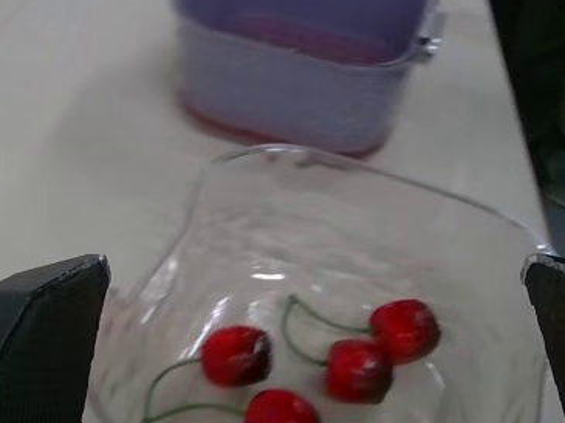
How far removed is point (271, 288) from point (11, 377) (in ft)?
0.768

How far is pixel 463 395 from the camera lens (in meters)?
0.268

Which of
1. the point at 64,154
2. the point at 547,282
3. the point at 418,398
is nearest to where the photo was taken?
the point at 547,282

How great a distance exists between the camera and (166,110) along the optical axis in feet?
1.287

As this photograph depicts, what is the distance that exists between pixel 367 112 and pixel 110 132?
0.508ft

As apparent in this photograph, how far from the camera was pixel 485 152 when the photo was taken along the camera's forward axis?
405mm

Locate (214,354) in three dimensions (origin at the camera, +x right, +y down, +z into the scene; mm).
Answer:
(-28, 57, 243)

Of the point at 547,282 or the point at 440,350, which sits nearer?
the point at 547,282

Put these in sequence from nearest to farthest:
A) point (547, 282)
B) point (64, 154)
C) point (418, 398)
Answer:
point (547, 282), point (418, 398), point (64, 154)

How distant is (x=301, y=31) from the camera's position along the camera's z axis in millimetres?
453

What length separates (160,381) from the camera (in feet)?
0.824

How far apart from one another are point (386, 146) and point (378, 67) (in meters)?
0.069

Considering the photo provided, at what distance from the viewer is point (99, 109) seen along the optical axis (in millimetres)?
388

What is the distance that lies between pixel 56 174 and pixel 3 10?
212mm

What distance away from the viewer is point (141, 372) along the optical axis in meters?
0.251

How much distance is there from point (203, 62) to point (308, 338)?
0.167 meters

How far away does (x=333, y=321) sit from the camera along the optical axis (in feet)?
0.943

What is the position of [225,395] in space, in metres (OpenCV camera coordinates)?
(-0.024, 0.077, 0.252)

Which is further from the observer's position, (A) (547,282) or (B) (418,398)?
(B) (418,398)

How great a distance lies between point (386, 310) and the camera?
0.271 meters

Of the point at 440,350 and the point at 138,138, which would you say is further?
the point at 138,138

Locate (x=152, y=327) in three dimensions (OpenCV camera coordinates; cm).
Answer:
(-5.8, 5.2, 26.9)

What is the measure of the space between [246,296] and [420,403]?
0.302 ft
